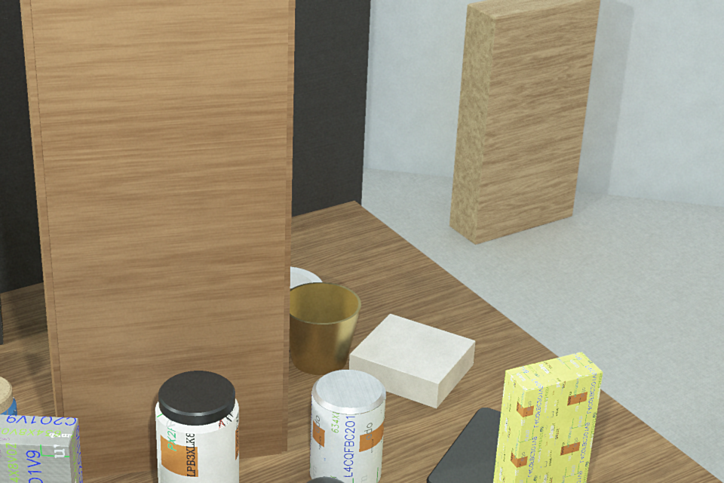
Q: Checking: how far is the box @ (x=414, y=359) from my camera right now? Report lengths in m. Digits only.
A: 1.56
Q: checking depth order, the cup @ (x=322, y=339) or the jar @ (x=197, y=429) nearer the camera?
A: jar
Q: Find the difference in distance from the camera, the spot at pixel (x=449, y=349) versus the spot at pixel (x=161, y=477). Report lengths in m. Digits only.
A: 0.25
